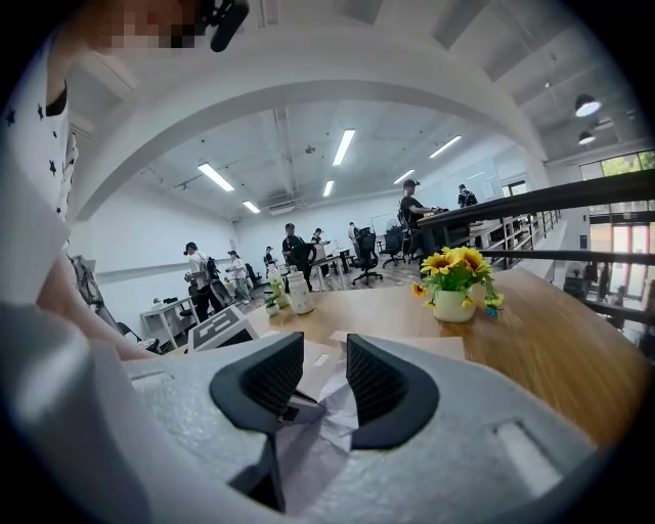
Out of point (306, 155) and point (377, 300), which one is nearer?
point (377, 300)

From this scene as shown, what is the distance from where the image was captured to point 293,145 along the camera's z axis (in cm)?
312.9

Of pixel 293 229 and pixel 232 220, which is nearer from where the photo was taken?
pixel 293 229

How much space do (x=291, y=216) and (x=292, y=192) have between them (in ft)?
2.895

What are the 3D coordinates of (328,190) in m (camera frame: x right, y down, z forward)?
(0.066, -2.284, 4.945)

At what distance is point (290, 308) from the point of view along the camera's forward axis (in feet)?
2.255

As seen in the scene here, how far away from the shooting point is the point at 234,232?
5.692 metres

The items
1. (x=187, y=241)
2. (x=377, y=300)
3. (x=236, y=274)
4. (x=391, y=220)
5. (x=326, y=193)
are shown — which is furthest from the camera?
(x=391, y=220)

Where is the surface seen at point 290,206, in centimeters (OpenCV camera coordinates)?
(-135.9, -200.0, 562.3)

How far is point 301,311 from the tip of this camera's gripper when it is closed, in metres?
0.513

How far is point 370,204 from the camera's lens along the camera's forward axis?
5.817 meters

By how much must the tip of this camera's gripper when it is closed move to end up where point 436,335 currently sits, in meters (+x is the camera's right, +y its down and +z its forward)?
(0.248, 0.114, 0.170)

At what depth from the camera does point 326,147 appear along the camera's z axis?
11.508 ft

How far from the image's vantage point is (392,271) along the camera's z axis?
3.503 meters

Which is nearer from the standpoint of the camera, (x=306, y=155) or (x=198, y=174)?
(x=198, y=174)

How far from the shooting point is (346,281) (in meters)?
3.681

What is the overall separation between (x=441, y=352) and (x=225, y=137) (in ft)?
12.151

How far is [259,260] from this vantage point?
5693mm

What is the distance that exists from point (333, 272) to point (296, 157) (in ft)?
11.722

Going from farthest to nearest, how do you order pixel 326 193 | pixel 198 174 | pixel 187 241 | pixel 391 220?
pixel 391 220
pixel 326 193
pixel 187 241
pixel 198 174

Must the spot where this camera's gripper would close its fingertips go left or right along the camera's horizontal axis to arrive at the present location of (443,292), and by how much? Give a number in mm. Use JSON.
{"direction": "right", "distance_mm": 266}

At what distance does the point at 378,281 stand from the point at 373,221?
11.255 feet

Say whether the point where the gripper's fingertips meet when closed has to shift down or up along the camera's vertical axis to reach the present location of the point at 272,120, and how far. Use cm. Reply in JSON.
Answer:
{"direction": "up", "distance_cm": 260.4}

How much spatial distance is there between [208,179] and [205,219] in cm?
154.2

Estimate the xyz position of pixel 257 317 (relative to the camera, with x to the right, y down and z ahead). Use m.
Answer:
(-0.315, 0.271, 0.654)

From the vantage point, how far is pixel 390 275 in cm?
325.9

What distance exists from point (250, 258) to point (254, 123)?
463.0 centimetres
